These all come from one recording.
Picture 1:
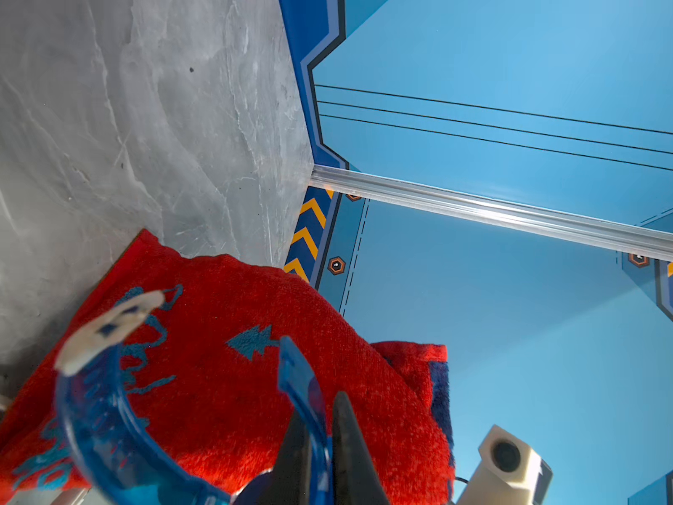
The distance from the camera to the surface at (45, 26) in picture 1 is 13.7 centimeters.
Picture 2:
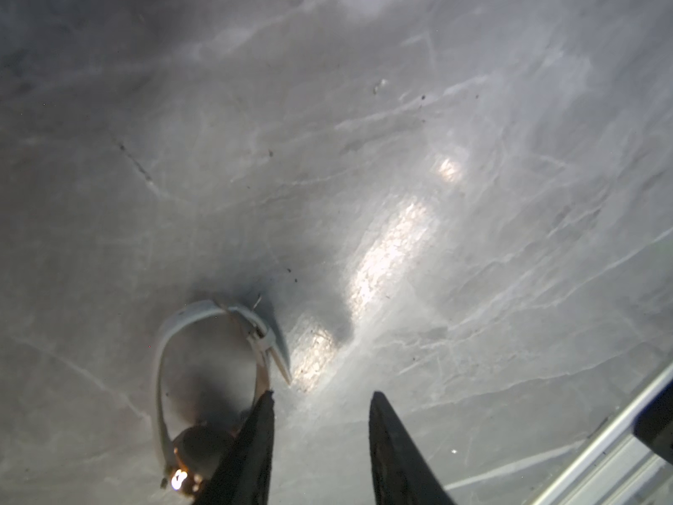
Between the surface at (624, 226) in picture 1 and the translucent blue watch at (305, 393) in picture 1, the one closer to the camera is the translucent blue watch at (305, 393) in picture 1.
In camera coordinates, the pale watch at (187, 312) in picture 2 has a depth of 10.0 centimeters.
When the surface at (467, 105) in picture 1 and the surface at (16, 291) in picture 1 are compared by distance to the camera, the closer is the surface at (16, 291) in picture 1.
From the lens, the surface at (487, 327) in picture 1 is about 66.6 centimeters away.
